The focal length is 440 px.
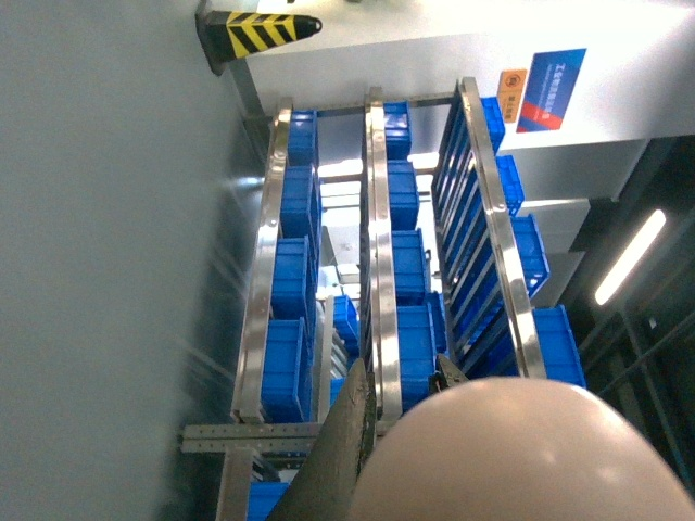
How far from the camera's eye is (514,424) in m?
0.071

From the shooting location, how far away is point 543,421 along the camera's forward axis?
70 millimetres

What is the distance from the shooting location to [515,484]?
0.064m

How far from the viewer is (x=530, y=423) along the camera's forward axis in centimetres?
7.1

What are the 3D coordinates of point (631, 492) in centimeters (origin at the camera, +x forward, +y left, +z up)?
(6.3, -4.0, -3.2)

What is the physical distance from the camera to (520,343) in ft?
5.404

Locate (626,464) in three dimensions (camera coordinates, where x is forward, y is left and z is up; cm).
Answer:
(6.5, -4.1, -2.9)

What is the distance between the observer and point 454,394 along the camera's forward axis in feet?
0.263

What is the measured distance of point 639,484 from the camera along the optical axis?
0.063 m

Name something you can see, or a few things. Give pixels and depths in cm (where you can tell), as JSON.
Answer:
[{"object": "handle", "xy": [532, 457], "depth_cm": 6.7}, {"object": "steel shelf", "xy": [375, 240]}]

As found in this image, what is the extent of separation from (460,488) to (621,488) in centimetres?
2.3

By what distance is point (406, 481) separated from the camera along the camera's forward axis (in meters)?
0.069

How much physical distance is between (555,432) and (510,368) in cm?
187.4
